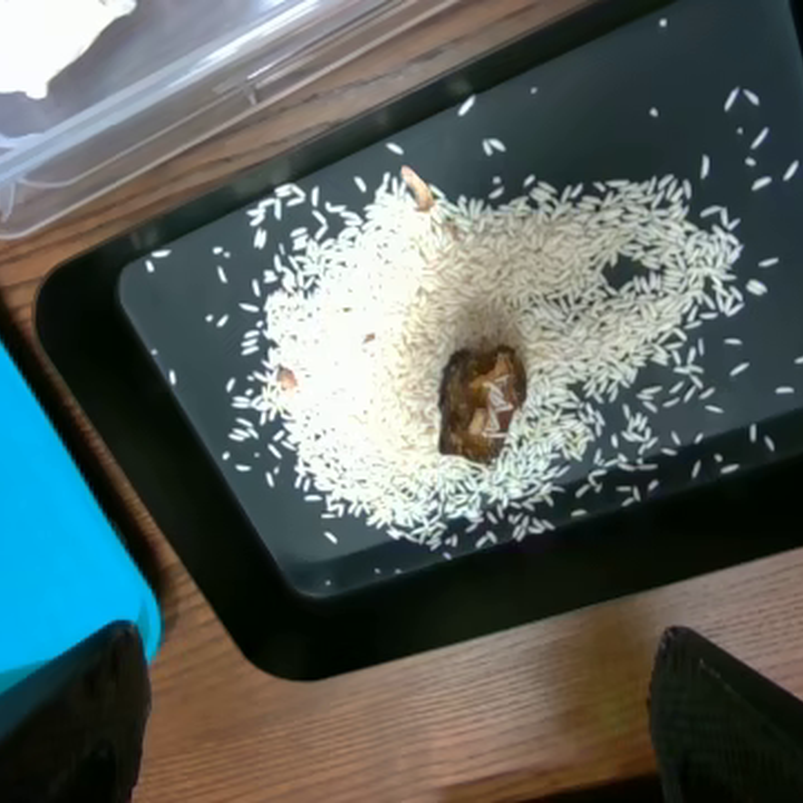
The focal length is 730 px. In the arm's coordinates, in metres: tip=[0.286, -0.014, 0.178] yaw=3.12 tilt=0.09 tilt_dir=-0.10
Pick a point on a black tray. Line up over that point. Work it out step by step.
Black tray: at (335, 610)
Going straight down, the gripper lands at: (442, 289)
Error right in the image ≈ -0.043 m
Error up in the image ≈ -0.147 m
Image right, in the arm's axes = (cos(yaw), sin(yaw)) = (cos(3.12), sin(3.12)) = (-1.000, 0.022)
Image up, in the arm's axes = (-sin(yaw), cos(yaw)) = (-0.022, -1.000)
Move = error right * image right + error up * image up = -0.043 * (-1.000, 0.022) + (-0.147) * (-0.022, -1.000) = (0.046, 0.146) m
Target = tip + move = (0.286, -0.014) + (0.046, 0.146) = (0.332, 0.132) m
Length of the move = sqrt(0.046^2 + 0.146^2) = 0.153 m
Lined up to begin with (within 0.02 m)? 0.153 >= 0.02, so no
